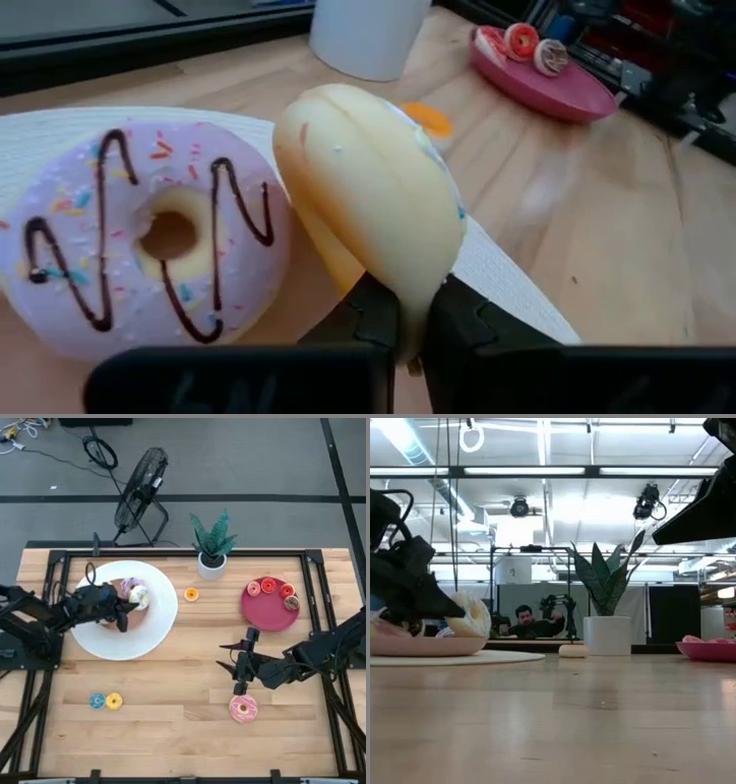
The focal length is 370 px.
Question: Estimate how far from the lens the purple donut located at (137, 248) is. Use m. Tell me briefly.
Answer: About 0.105 meters from the camera.

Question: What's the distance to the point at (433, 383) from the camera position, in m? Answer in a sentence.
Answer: It's 0.081 meters away.

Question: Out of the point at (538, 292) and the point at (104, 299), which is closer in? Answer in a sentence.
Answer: The point at (104, 299) is closer.

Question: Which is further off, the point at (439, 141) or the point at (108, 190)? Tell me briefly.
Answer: The point at (439, 141), I'd say.

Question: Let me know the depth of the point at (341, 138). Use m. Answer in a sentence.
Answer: I'd say 0.090 meters.

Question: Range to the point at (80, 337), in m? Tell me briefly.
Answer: 0.093 meters or so.

